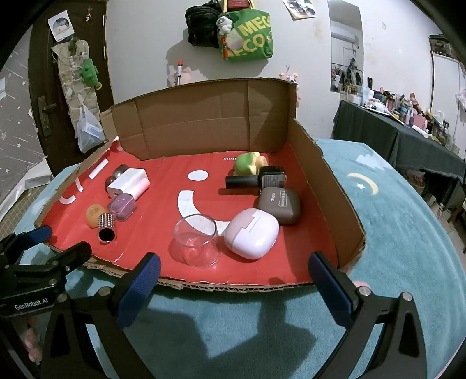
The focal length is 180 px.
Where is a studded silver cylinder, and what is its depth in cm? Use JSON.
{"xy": [105, 225], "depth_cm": 17.6}
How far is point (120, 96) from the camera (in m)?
1.084
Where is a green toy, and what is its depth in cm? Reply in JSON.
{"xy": [248, 163], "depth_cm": 24.5}
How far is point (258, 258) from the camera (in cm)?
16.1
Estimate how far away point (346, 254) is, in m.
0.109
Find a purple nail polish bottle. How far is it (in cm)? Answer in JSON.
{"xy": [122, 207], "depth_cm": 20.1}
